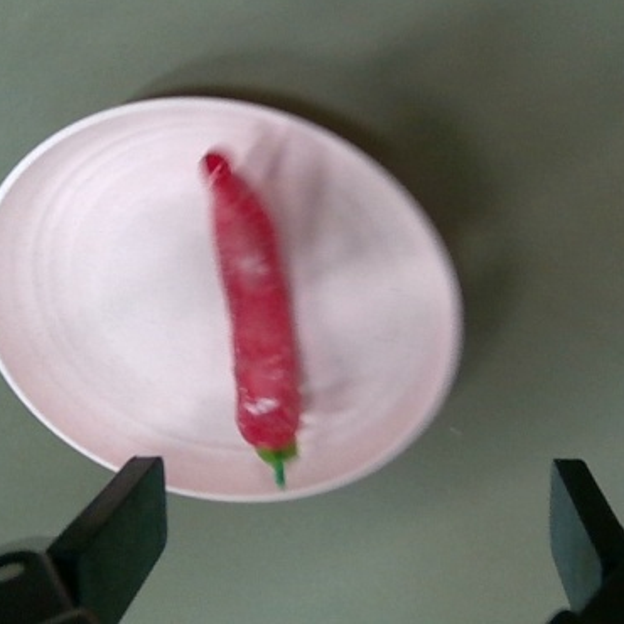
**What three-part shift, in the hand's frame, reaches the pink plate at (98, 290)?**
Left 123 mm, up 23 mm, forward 123 mm

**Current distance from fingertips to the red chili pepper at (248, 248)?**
130 mm

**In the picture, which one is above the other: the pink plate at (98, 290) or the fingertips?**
The pink plate at (98, 290)

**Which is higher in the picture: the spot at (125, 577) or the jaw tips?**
The jaw tips

